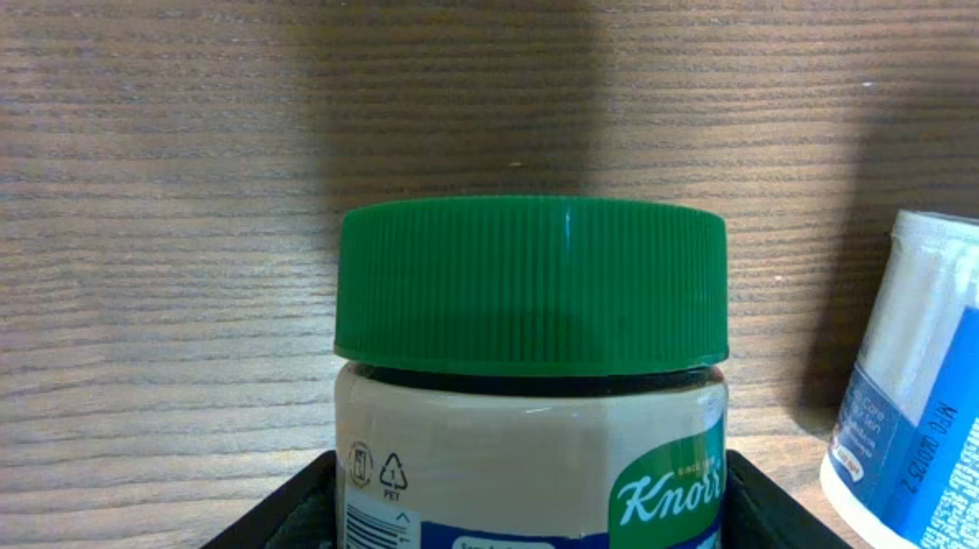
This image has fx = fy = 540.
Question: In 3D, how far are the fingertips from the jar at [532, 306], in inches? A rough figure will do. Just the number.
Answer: 2

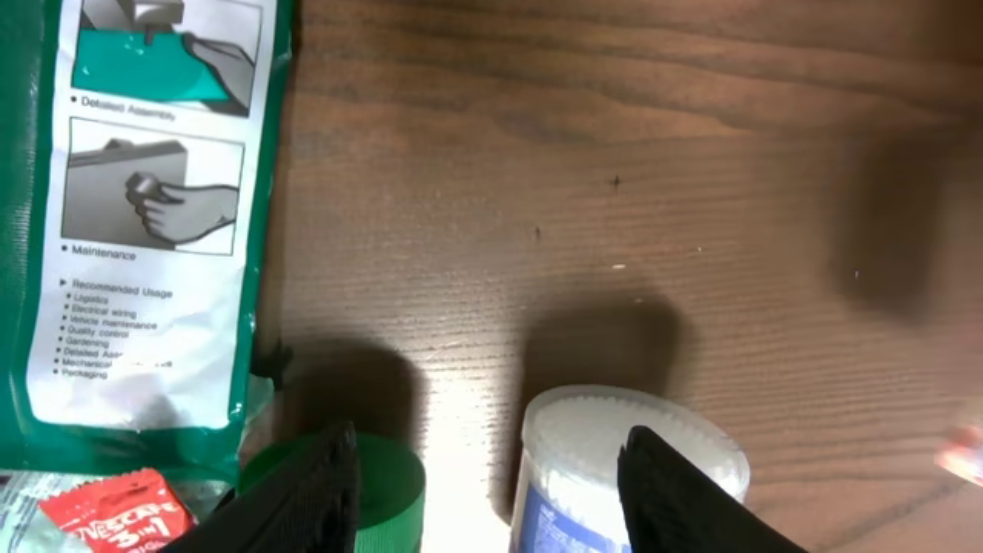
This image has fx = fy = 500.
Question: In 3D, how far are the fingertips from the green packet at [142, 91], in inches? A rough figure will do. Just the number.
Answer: 6

